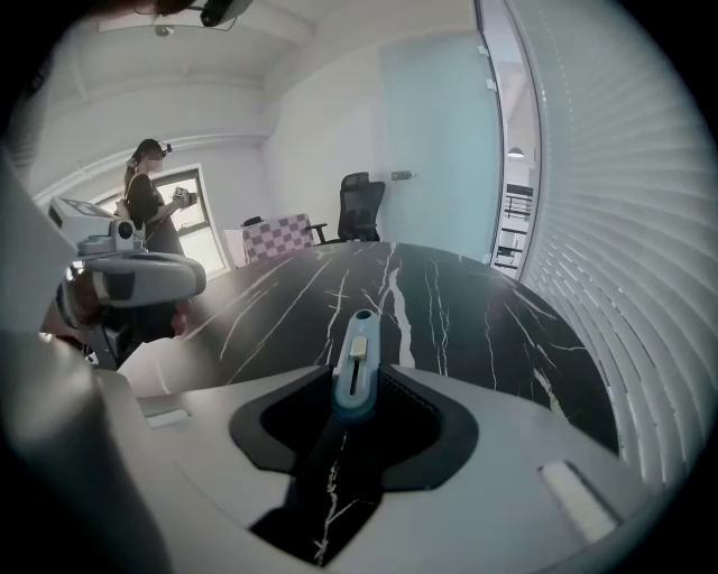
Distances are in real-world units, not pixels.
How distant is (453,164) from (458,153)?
0.331 feet

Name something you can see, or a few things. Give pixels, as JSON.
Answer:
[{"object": "utility knife", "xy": [360, 335]}]

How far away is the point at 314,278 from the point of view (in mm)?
366

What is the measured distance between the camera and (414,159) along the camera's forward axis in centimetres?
125.7

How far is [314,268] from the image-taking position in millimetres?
416

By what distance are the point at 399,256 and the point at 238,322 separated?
1.260 ft

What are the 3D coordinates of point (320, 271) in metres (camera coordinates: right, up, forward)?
(-0.094, 0.031, 0.397)

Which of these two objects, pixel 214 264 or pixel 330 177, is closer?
pixel 330 177

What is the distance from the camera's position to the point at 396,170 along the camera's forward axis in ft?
4.555

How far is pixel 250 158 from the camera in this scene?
2207mm

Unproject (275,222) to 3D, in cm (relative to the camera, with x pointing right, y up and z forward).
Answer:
(-72.6, 53.7, 132.9)

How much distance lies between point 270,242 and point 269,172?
6.423 ft

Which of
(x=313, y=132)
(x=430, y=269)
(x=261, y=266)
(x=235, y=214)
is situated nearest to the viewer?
(x=430, y=269)

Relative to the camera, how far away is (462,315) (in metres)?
0.212

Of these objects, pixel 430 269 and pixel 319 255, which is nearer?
pixel 430 269

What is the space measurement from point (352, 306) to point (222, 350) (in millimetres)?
206

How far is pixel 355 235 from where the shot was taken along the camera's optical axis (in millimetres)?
1793

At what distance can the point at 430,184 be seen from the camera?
129.8cm
